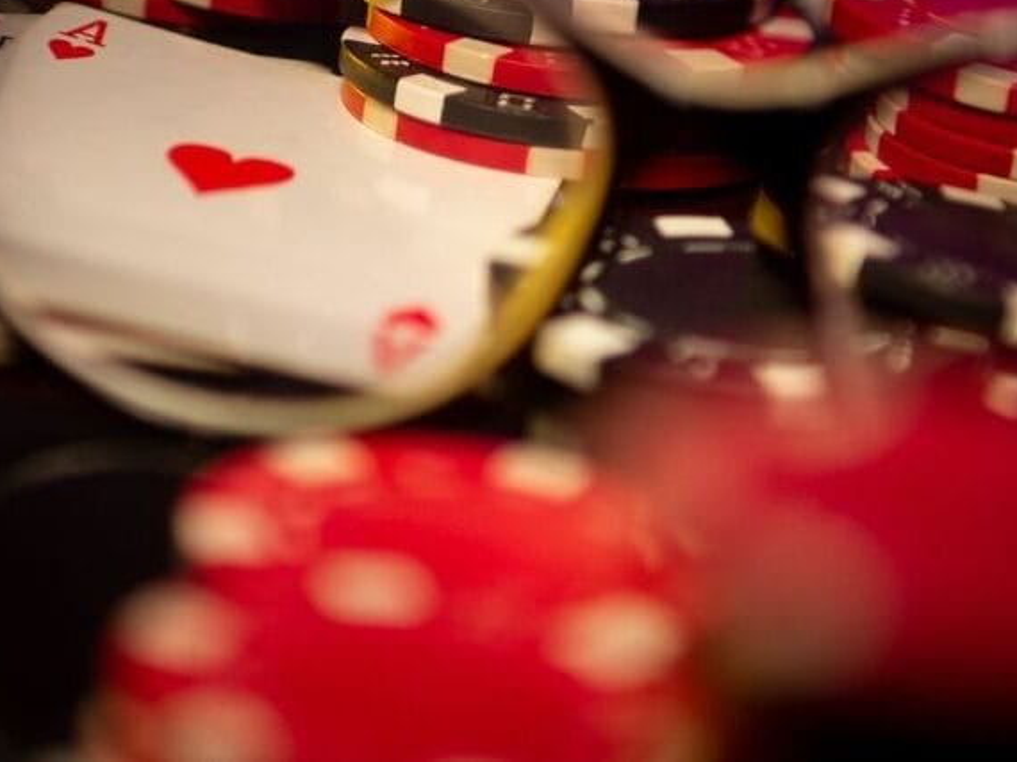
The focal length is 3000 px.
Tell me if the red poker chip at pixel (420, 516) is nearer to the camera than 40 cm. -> yes
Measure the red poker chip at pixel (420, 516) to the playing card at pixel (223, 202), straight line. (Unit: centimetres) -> 7.1 cm
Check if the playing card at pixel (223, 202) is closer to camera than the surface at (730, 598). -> no
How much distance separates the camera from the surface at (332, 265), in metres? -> 0.307 m
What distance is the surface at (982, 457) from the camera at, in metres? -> 0.255 m
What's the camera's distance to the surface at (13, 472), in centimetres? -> 27.2 cm
